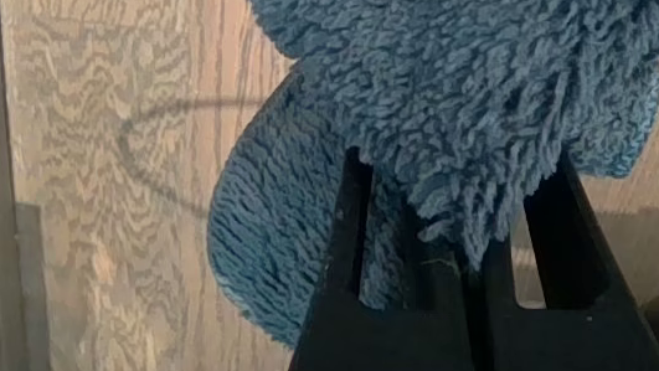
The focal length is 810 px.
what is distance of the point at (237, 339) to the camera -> 65.5cm
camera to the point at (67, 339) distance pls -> 66.7cm
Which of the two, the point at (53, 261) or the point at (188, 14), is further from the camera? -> the point at (53, 261)
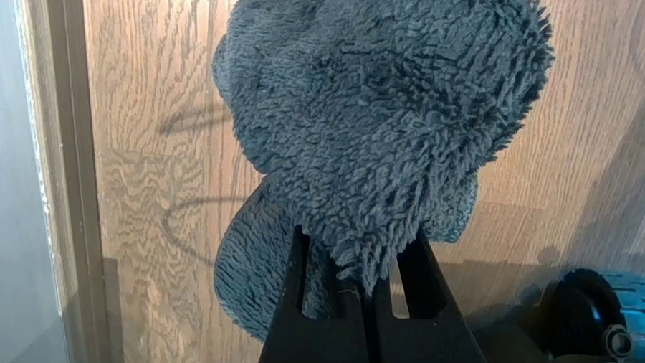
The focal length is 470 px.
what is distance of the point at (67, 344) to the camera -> 53.1cm
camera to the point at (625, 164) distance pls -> 51.8cm
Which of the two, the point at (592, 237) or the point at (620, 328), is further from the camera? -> the point at (592, 237)
